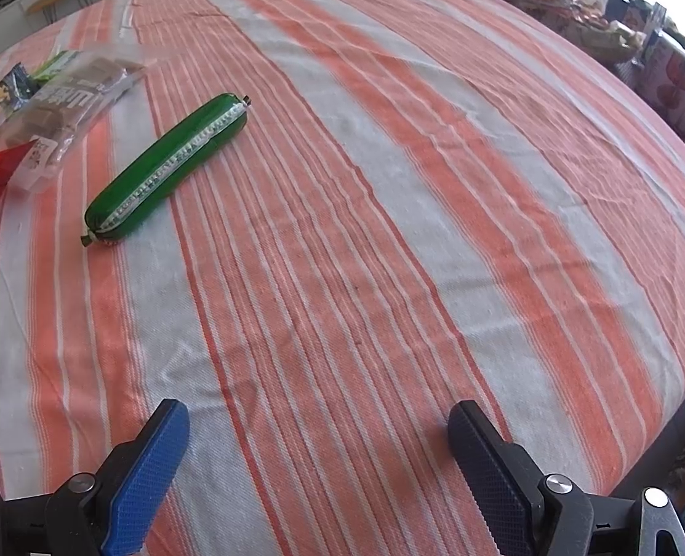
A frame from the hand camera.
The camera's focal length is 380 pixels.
(1) Give a pixel on a green sausage, and its distance along the optical axis in inches.
Solution: (167, 170), 6 inches
(2) Give the depth of pixel (626, 320) relative to the camera. Roughly is fine.
Solution: 5 inches
(3) Say the depth of pixel (116, 241). Roughly is fine.
Solution: 6 inches
